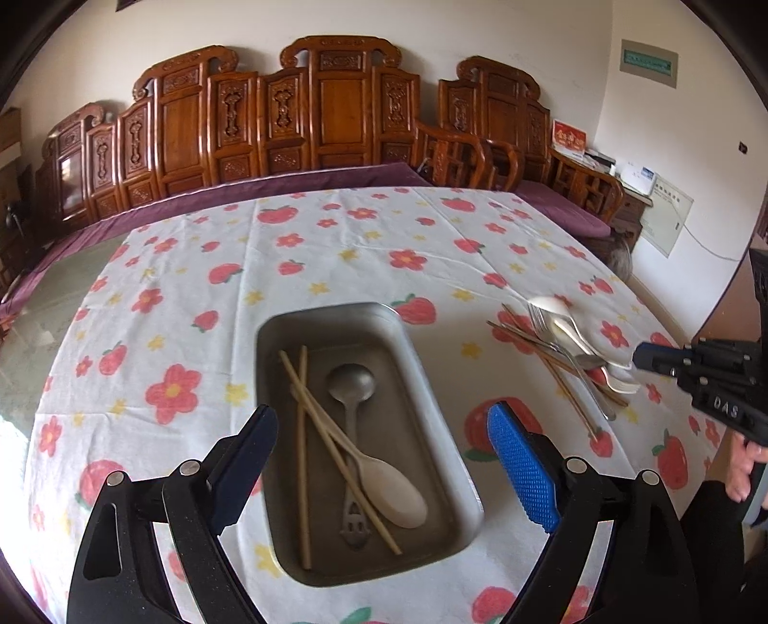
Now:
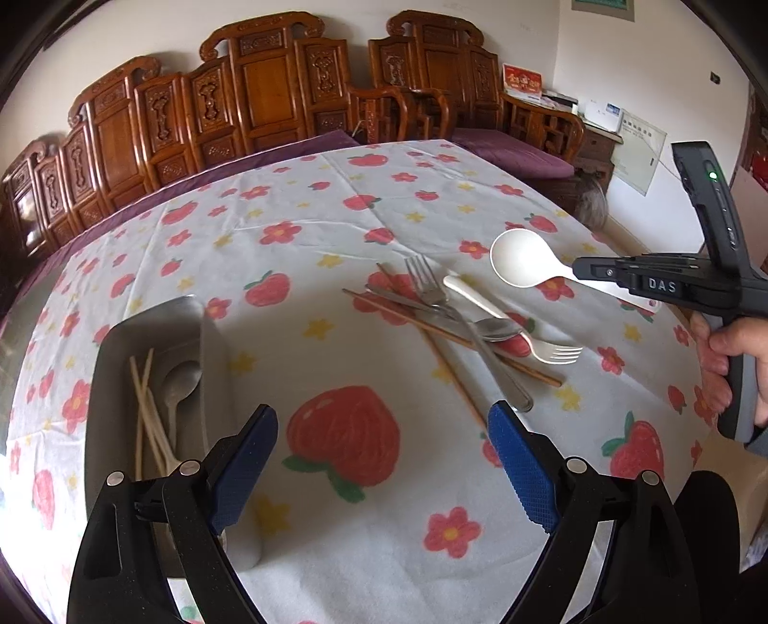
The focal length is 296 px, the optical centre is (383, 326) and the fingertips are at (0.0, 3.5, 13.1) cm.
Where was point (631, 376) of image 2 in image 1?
[666, 405]
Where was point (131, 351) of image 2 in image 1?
[280, 345]
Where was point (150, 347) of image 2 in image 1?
[303, 345]
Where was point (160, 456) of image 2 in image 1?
[344, 456]
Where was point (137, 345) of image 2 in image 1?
[288, 340]
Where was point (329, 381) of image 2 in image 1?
[489, 392]
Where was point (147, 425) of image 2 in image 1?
[318, 424]
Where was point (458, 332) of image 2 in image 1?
[567, 363]
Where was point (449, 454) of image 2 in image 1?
[572, 447]
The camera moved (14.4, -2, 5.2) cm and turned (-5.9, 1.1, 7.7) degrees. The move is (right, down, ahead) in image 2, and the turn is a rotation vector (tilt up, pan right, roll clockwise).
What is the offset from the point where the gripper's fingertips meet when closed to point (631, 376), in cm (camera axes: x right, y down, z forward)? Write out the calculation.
In image 1: (666, 405)
Lens distortion: too large to triangulate
Depth: about 21.2 cm
Right of the camera: about 24.6 cm
Down from the camera: about 4.9 cm
From the fingertips = (right, down, depth) - fingertips = (24.6, 4.9, 21.2) - (0.0, 3.5, 13.1) = (24.6, 1.4, 8.1) cm
Between the fingers? no
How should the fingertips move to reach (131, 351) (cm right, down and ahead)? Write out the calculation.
In image 1: (280, 345)
Lens distortion: too large to triangulate
Depth: about 20.4 cm
Right of the camera: about -23.9 cm
Down from the camera: about 2.4 cm
From the fingertips = (right, down, depth) - fingertips = (-23.9, 2.4, 20.4) - (0.0, 3.5, 13.1) = (-23.9, -1.1, 7.3) cm
Between the fingers? no
